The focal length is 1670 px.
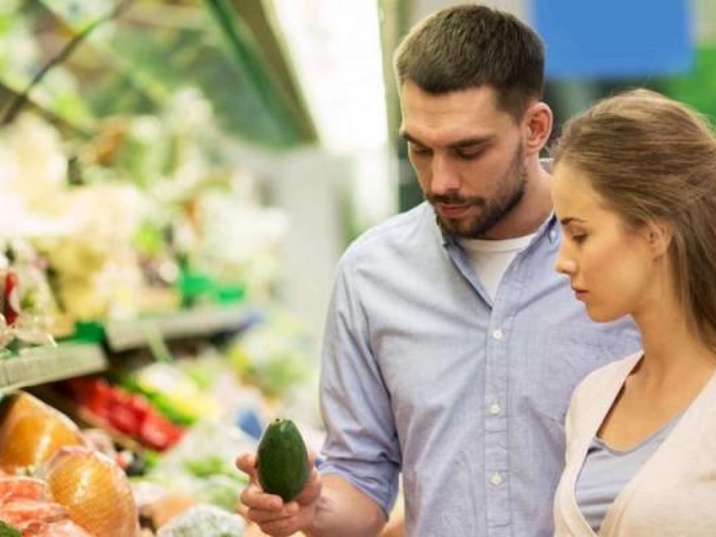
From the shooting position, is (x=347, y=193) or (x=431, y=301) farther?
(x=347, y=193)

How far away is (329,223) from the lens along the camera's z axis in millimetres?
9622

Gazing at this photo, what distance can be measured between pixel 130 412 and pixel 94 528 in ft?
4.46

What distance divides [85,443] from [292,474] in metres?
0.98

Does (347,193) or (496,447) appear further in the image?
(347,193)

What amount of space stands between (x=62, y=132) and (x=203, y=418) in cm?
119

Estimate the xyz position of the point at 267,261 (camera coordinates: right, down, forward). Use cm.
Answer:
(-38, -3, 717)

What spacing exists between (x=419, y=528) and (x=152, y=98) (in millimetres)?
3515

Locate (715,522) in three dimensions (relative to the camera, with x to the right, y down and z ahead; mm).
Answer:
(442, 315, 2047)

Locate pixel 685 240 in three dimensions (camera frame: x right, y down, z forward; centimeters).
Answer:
(43, -4, 217)

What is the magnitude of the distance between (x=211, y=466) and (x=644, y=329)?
176cm

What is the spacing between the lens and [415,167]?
2.56 m

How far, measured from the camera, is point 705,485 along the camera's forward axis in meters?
2.06

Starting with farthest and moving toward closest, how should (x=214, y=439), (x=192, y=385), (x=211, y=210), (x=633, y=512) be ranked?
(x=211, y=210)
(x=192, y=385)
(x=214, y=439)
(x=633, y=512)

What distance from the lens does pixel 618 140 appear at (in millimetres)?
2187

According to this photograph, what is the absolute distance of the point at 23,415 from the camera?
3060mm

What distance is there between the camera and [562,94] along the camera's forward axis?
11.4 metres

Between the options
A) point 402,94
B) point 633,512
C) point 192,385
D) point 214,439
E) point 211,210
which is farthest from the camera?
point 211,210

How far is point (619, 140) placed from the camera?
2.19m

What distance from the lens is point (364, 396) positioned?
2.75 meters

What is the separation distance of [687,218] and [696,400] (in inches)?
9.4

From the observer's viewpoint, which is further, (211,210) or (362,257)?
(211,210)

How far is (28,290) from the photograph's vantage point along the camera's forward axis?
10.5 feet
